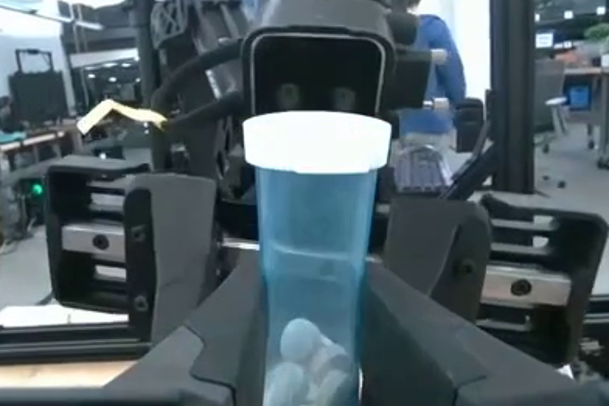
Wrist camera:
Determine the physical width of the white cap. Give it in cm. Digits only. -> 1.1
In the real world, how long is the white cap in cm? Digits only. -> 2.6
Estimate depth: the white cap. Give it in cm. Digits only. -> 8.8
